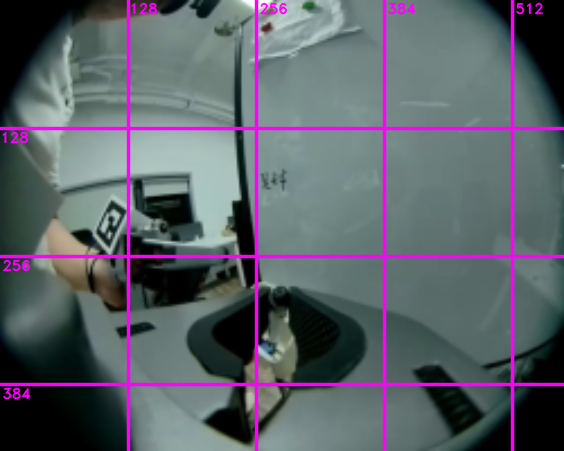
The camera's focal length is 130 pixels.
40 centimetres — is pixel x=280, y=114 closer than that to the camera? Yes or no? Yes.
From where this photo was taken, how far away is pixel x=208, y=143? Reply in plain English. I'd say 190 centimetres.
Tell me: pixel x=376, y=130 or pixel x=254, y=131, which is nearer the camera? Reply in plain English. Pixel x=376, y=130 sits closer.
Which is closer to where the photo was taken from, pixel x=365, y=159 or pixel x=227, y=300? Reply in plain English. That would be pixel x=227, y=300.
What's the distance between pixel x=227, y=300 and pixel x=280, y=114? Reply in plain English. About 23 centimetres, straight-line.
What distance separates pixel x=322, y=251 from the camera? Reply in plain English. Maybe 17 centimetres.
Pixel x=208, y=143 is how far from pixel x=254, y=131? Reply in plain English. About 243 centimetres.
